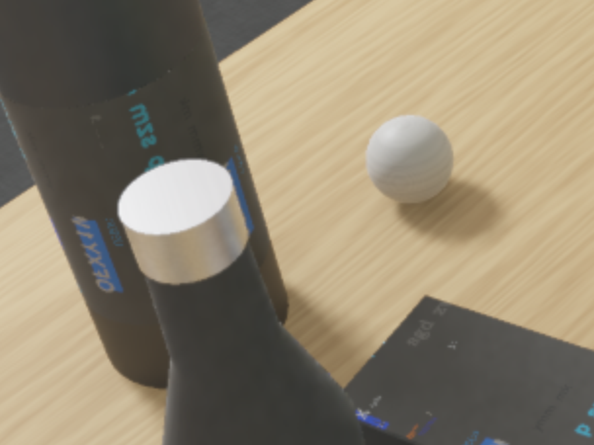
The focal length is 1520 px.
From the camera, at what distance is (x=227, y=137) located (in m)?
0.631

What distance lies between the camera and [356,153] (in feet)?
2.580

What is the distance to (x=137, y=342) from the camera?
0.665 metres

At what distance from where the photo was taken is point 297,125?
81.7cm

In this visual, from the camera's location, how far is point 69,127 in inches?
23.24

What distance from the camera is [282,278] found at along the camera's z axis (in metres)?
0.704

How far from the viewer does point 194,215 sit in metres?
0.386
